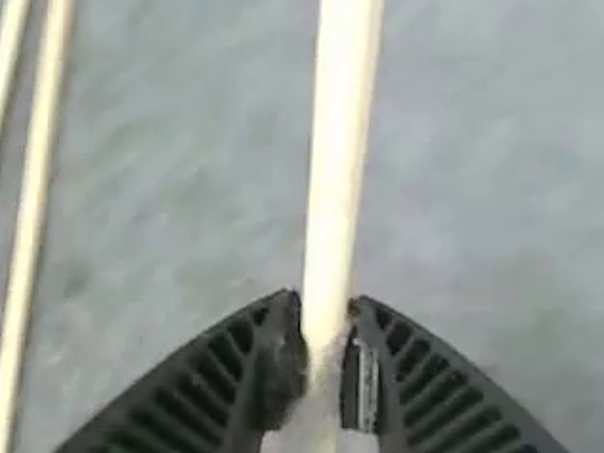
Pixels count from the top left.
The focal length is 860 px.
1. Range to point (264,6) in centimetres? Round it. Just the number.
32
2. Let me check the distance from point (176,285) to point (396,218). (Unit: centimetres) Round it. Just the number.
8
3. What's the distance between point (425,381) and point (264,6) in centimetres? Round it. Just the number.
23
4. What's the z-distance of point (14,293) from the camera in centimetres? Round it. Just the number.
28
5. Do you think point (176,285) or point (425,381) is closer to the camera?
point (425,381)
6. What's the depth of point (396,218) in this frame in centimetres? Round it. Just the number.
32
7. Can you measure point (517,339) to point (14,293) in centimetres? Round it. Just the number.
18
